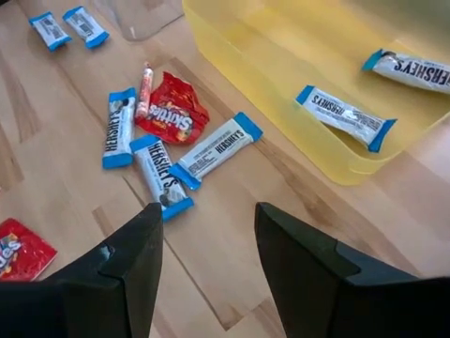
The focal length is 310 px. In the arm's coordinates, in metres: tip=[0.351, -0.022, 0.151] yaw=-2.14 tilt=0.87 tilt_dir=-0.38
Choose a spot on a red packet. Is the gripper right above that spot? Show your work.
Red packet: at (177, 118)
Where the gripper would land: (242, 280)
Offset right in the picture ≈ -0.053 m
Offset up in the picture ≈ 0.157 m
Picture right, in the arm's axes = (cos(yaw), sin(yaw)) = (cos(-2.14), sin(-2.14)) = (-0.539, -0.842)
Picture up, in the arm's axes = (-sin(yaw), cos(yaw)) = (0.842, -0.539)
Move = offset right * picture right + offset up * picture up = -0.053 * (-0.539, -0.842) + 0.157 * (0.842, -0.539) = (0.161, -0.040) m
New position = tip + move = (0.351, -0.022) + (0.161, -0.040) = (0.512, -0.062) m
Length of the move = sqrt(0.161^2 + (-0.040)^2) = 0.166 m
Lined up (within 0.02 m)? 0.166 >= 0.02, so no
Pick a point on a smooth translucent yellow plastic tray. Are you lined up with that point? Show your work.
Smooth translucent yellow plastic tray: at (284, 45)
Where the gripper would land: (242, 280)
Offset right in the picture ≈ 0.067 m
Offset up in the picture ≈ 0.251 m
Picture right, in the arm's axes = (cos(yaw), sin(yaw)) = (cos(-2.14), sin(-2.14)) = (-0.539, -0.842)
Picture up, in the arm's axes = (-sin(yaw), cos(yaw)) = (0.842, -0.539)
Move = offset right * picture right + offset up * picture up = 0.067 * (-0.539, -0.842) + 0.251 * (0.842, -0.539) = (0.175, -0.192) m
New position = tip + move = (0.351, -0.022) + (0.175, -0.192) = (0.526, -0.214) m
Length of the move = sqrt(0.175^2 + (-0.192)^2) = 0.260 m
Lined up (within 0.02 m)? 0.260 >= 0.02, so no
